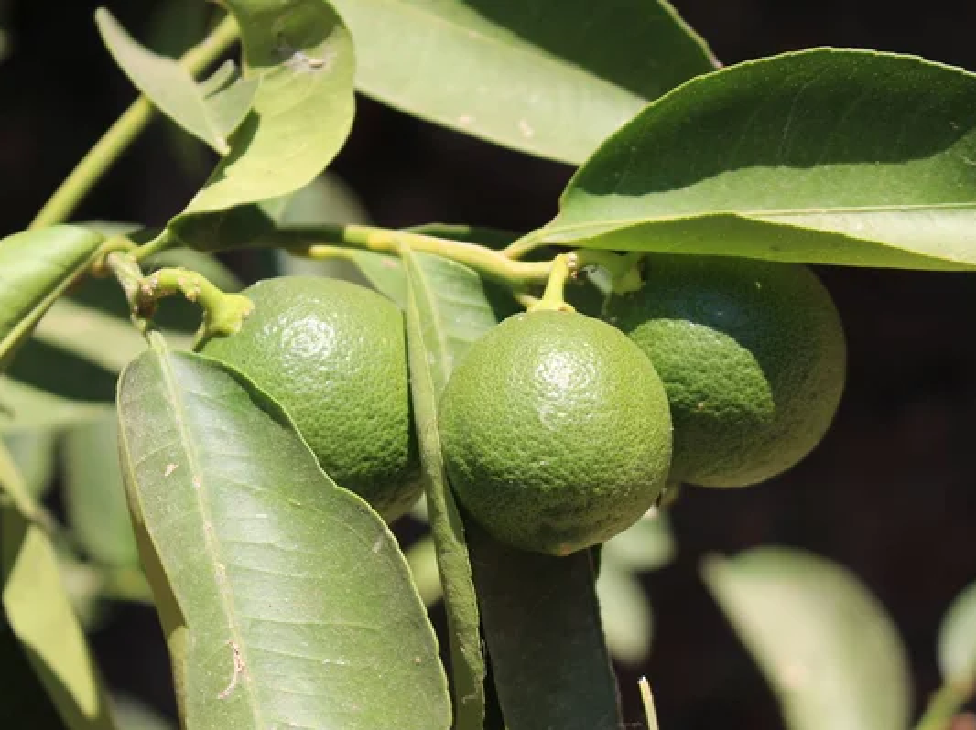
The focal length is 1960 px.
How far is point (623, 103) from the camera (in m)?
0.407
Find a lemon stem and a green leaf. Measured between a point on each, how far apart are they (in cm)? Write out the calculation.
Lemon stem: pixel (416, 244), depth ≈ 37.6 cm
Green leaf: pixel (180, 86), depth ≈ 39.5 cm
Gap in the image plane ≈ 5.9 cm
Depth gap = 39.5 - 37.6 = 1.9 cm
Distance = √(gap in the image plane² + depth gap²) = √(5.9² + 1.9²) = 6.2 cm
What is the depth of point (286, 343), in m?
0.350
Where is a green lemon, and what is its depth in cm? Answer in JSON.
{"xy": [555, 432], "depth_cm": 33.3}
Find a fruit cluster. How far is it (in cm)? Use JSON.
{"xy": [561, 394], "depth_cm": 33.4}
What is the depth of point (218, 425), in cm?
33.7
